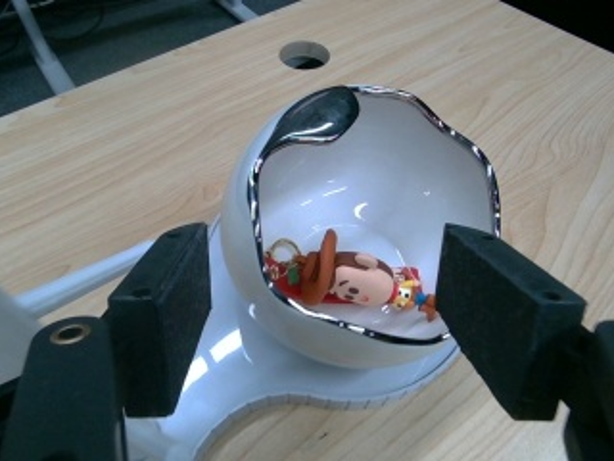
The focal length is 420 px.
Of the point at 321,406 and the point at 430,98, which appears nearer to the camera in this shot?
the point at 321,406

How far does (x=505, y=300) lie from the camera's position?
0.078m

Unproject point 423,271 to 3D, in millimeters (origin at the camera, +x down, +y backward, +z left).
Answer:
(23, -238, -65)

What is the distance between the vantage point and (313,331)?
0.530 feet

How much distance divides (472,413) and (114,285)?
0.217 metres

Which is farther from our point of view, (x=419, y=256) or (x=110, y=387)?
(x=419, y=256)

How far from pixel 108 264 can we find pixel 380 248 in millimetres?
171

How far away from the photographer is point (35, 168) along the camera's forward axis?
0.302 m

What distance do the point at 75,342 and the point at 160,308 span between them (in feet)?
0.044

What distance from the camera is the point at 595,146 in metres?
0.351

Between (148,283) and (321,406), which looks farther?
(321,406)

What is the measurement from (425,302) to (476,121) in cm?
21.1

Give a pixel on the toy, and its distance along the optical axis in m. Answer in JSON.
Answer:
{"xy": [348, 279], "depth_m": 0.201}

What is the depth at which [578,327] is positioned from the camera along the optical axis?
0.231 feet

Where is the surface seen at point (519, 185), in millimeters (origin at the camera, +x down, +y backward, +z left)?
(-34, -320, -158)

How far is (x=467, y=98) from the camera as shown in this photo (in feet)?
1.236

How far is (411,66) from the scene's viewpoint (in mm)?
402

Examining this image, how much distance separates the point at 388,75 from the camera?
0.391 meters
